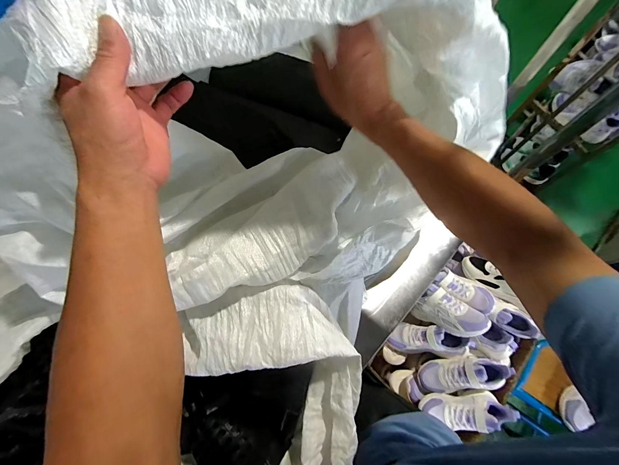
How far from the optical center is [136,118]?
0.220 meters

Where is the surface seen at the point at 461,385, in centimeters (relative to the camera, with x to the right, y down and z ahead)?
(41.9, 42.1, 74.8)

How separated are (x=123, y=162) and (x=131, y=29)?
11.3cm

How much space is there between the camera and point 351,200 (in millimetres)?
464

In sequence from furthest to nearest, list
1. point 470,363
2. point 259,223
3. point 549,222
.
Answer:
point 470,363 → point 259,223 → point 549,222

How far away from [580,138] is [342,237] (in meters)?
1.270

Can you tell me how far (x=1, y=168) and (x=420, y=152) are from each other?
436 millimetres

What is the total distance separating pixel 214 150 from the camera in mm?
439

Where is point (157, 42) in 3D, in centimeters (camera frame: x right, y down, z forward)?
(-12.8, -16.0, 22.9)

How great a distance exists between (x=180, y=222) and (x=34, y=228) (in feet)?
0.515

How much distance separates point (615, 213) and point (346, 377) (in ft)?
6.268

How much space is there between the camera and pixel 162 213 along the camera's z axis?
0.361 m

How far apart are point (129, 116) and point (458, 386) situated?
0.930 metres

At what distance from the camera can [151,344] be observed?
20.3 centimetres

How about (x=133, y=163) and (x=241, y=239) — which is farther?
(x=241, y=239)

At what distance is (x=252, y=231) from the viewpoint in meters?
0.410

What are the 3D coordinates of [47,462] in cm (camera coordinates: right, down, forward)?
(-16.1, 14.0, 16.6)

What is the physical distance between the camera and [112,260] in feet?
0.659

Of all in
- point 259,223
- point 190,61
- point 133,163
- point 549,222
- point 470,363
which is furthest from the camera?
point 470,363

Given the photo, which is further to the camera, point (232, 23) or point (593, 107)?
point (593, 107)

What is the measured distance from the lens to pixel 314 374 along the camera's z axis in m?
0.462

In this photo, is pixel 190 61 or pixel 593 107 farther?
pixel 593 107

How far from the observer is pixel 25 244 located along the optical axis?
30.9cm
